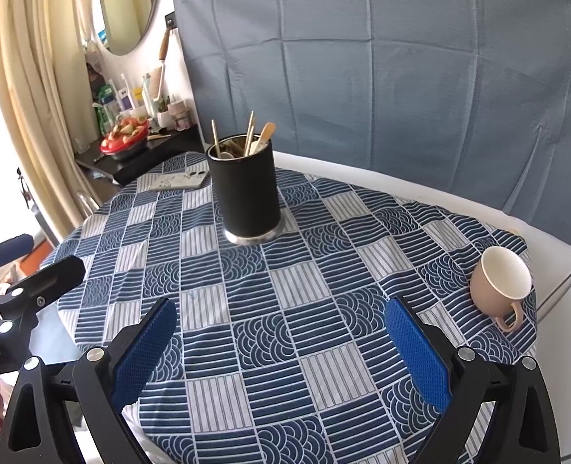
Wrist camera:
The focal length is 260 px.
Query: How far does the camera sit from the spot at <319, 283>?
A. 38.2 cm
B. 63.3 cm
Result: A.
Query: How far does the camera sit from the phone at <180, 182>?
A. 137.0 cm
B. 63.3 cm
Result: B.
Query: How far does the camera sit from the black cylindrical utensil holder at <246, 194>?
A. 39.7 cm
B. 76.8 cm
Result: A.
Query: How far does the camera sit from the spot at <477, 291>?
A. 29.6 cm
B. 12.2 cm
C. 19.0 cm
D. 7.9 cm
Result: A.
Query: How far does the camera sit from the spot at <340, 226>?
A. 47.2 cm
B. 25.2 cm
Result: A.
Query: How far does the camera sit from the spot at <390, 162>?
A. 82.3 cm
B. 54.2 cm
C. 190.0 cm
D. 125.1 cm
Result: B.
